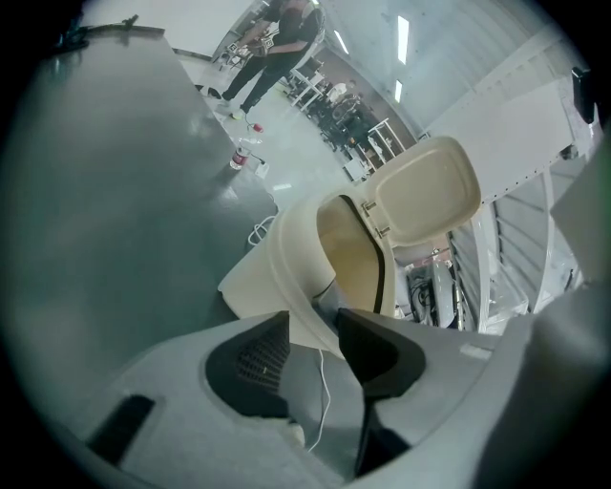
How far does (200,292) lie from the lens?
1.045ft

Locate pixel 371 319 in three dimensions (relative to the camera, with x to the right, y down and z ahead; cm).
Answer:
(4.1, 4.9, 8.3)

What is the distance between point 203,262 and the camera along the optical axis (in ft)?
1.158

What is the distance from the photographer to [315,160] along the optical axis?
225.5cm

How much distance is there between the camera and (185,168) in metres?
0.391

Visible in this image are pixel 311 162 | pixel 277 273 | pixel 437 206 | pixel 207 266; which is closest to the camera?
pixel 277 273

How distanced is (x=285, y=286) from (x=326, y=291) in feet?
0.123

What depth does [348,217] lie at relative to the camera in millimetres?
306

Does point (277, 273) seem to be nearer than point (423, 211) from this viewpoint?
Yes

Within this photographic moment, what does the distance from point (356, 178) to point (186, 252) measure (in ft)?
12.149

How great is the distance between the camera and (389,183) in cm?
27.1

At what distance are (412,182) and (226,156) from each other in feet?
2.358

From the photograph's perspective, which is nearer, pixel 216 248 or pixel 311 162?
pixel 216 248

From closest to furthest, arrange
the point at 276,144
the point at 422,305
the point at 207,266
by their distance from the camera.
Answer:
the point at 207,266 → the point at 422,305 → the point at 276,144

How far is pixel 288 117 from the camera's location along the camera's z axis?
221.4 centimetres

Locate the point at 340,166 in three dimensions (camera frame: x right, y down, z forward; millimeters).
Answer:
(773, -1870, 3226)

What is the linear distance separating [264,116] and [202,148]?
1836 mm

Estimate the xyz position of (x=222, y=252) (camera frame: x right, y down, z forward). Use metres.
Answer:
(-0.263, 0.028, 0.405)

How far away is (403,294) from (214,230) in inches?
33.85

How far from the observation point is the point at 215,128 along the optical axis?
0.549 meters

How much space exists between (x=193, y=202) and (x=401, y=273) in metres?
0.990

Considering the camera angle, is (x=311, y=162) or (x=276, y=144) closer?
(x=276, y=144)

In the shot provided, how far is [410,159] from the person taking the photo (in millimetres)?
227
